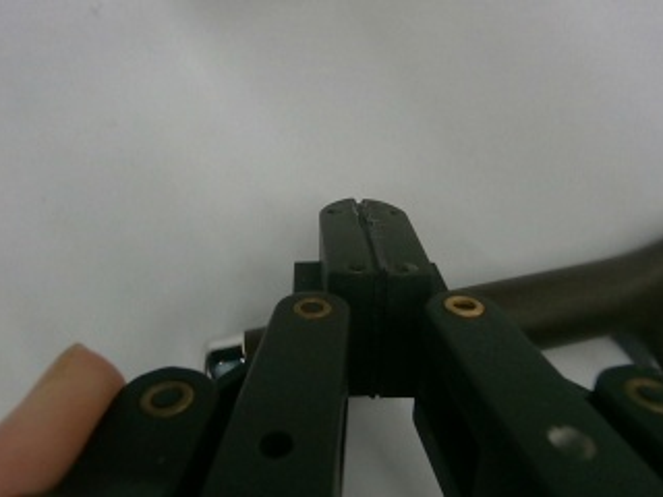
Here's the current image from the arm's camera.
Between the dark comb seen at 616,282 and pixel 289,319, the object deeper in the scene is the dark comb seen at 616,282.
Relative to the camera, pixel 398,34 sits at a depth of 13.0 cm.
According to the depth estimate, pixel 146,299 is 11.4 cm from the camera.
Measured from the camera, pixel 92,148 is 11.8 cm away.
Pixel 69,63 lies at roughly 12.1 cm from the camera.
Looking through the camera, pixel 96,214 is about 11.6 cm away.
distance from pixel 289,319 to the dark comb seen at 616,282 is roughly 8.1 cm
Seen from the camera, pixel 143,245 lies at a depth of 11.6 cm.
